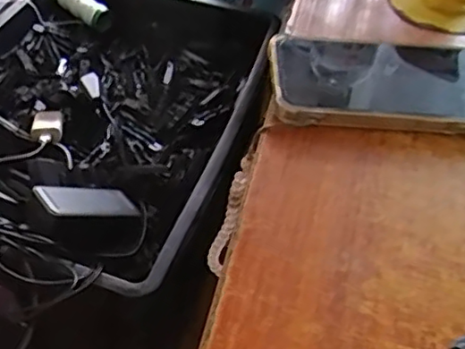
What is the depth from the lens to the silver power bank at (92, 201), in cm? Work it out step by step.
Opposite edges: (38, 200), (135, 205)
Physical span parallel to the image plane ≈ 11.0 cm
Apparent span = sqrt((135 - 38)^2 + (205 - 200)^2) = 97 px
Focal length ≈ 610 px
Distance from the camera = focal length * physical span / apparent span = 610 * 11.0 / 97 = 69.2 cm
